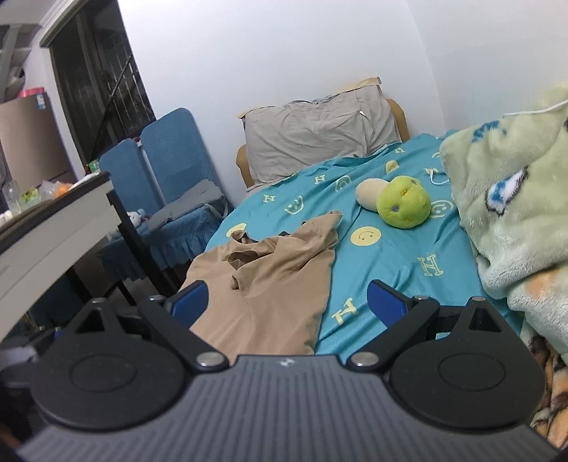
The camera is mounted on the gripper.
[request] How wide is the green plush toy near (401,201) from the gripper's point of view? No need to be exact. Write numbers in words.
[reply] ten centimetres
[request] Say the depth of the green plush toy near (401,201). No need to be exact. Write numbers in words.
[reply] fifty centimetres
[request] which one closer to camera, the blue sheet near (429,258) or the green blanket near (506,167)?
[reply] the green blanket
